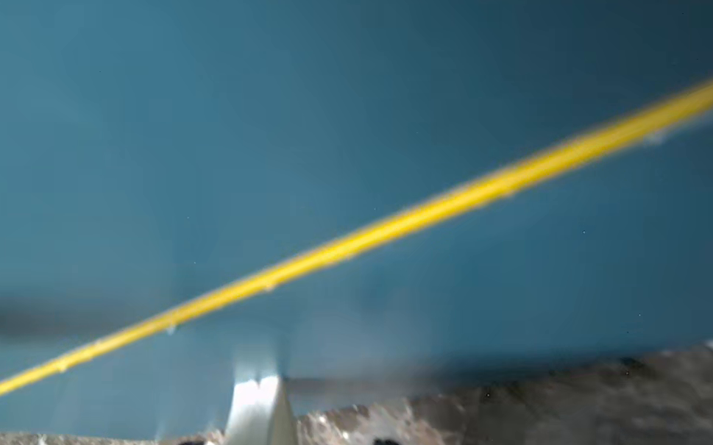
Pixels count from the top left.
[request] Give the depth of point (164, 346) relative to the camera.
[reply] ~8.4 cm.
[request] Give the depth of point (488, 378) relative to the camera.
[reply] ~11.1 cm.
[request] Give the depth of point (440, 419) relative to the camera.
[reply] ~12.2 cm.
[request] Give the depth of point (605, 387) relative to the camera.
[reply] ~10.6 cm.
[request] Give the depth of point (232, 357) relative to the camera.
[reply] ~9.1 cm.
